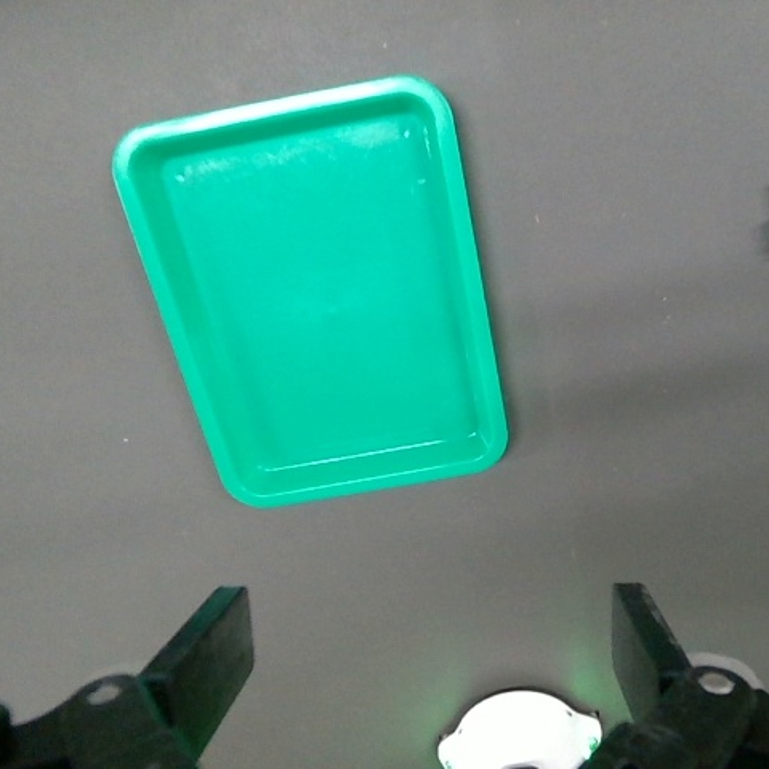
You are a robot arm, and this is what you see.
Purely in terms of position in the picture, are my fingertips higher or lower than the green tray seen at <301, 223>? lower
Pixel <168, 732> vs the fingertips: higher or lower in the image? lower
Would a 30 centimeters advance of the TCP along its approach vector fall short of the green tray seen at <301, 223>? yes
